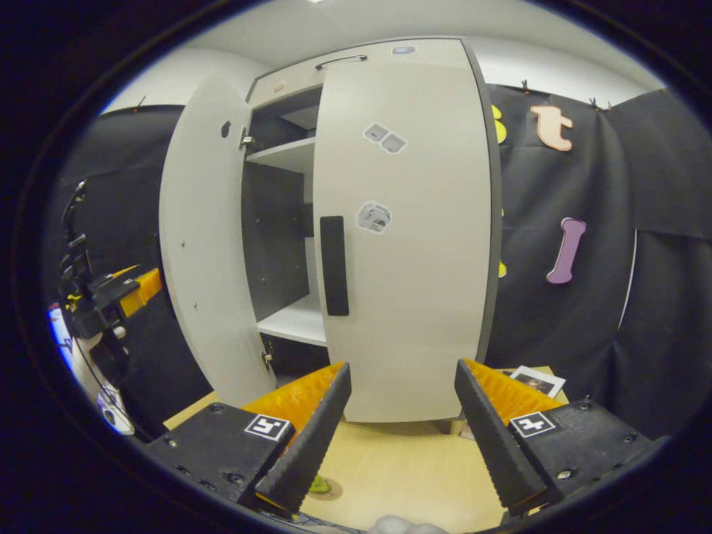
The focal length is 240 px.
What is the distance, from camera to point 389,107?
24.3 cm

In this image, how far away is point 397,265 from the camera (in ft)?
0.922

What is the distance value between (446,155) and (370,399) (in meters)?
0.418

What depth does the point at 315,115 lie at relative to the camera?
1.699 feet

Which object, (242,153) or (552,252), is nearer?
(242,153)

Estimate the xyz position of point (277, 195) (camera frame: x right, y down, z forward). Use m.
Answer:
(-0.211, -0.210, 0.574)

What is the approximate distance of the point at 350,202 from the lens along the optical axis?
0.275 m

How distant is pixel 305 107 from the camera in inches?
17.98

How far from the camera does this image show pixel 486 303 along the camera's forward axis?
10.78 inches

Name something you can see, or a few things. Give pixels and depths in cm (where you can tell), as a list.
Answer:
- open door [206,237]: 39.0 cm
- round coaster [334,489]

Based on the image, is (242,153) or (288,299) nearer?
(242,153)

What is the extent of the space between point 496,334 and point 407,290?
2.434 feet

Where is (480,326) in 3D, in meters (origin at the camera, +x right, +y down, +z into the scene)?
(0.166, 0.092, 0.278)

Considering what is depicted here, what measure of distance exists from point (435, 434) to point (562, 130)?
1.229 meters

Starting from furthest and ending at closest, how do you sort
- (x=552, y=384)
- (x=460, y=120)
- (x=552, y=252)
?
(x=552, y=252) → (x=552, y=384) → (x=460, y=120)

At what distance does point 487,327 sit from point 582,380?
1.053 metres

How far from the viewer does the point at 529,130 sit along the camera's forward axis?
0.560 meters

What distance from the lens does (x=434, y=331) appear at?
28.9 cm
